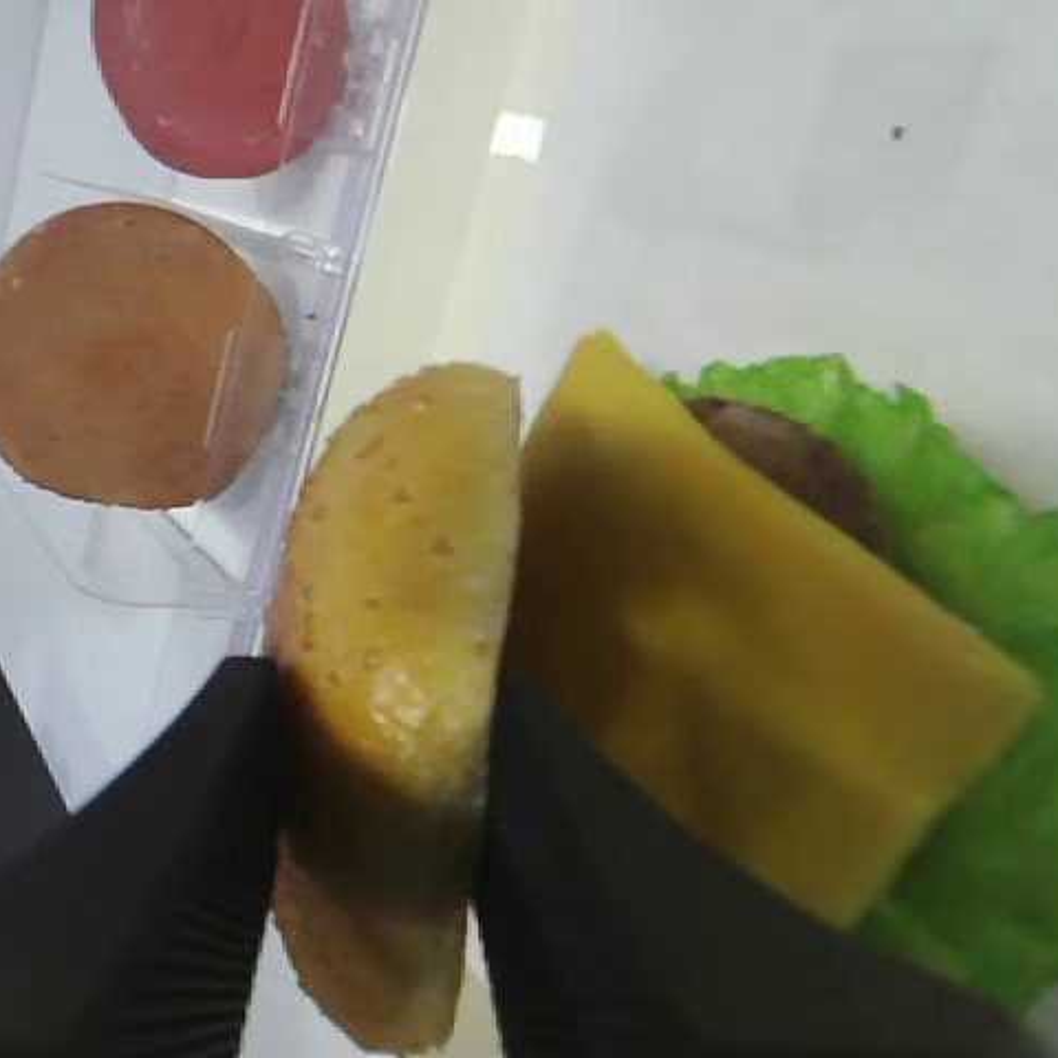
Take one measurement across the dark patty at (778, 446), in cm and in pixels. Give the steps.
Physical size ~ 3.1 cm
Edges: (708, 397), (878, 516)
Size in the image = sqrt((878 - 708)**2 + (516 - 397)**2) = 208 px
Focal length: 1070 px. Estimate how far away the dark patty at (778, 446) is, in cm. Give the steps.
Depth = focal length * physical size / size in the image = 1070 * 3.1 / 208 = 15.9 cm
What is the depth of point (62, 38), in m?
0.655
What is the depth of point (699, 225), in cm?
21.7
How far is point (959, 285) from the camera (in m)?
0.172
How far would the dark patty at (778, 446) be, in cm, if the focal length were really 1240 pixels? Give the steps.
Depth = focal length * physical size / size in the image = 1240 * 3.1 / 208 = 18.5 cm
